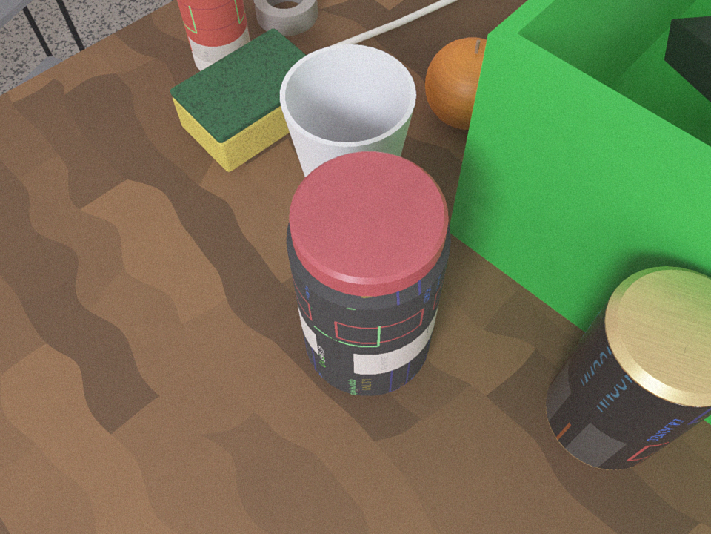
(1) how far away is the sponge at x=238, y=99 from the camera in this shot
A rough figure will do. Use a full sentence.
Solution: Relative to the camera, the sponge at x=238, y=99 sits at a depth of 47 cm.
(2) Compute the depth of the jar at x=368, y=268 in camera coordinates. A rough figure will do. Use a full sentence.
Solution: Looking through the camera, the jar at x=368, y=268 is about 29 cm away.
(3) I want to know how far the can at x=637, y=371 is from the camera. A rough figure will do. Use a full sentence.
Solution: The distance between the lens and the can at x=637, y=371 is 29 cm.
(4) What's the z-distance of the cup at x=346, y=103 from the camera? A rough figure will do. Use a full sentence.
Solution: From the viewpoint of this photo, the cup at x=346, y=103 is 45 cm away.
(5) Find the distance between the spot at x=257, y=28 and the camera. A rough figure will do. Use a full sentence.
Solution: Relative to the camera, the spot at x=257, y=28 sits at a depth of 56 cm.
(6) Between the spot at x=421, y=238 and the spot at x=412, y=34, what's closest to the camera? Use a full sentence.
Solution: Comparing the spot at x=421, y=238 and the spot at x=412, y=34, the smaller distance from the camera belongs to the spot at x=421, y=238.
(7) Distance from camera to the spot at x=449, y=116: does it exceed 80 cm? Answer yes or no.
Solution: No
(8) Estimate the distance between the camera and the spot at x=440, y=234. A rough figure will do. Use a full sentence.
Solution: The range from the camera to the spot at x=440, y=234 is 30 cm.
